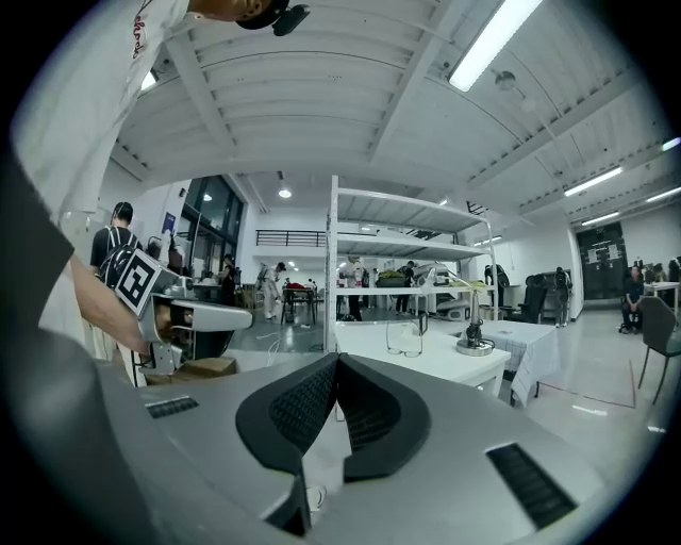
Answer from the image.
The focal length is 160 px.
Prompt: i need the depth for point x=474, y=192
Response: Approximately 221.5 centimetres.

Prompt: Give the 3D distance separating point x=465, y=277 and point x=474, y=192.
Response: Around 163.3 centimetres.

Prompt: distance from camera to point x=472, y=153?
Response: 160.9 centimetres.

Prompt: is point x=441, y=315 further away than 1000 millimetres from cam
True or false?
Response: True.

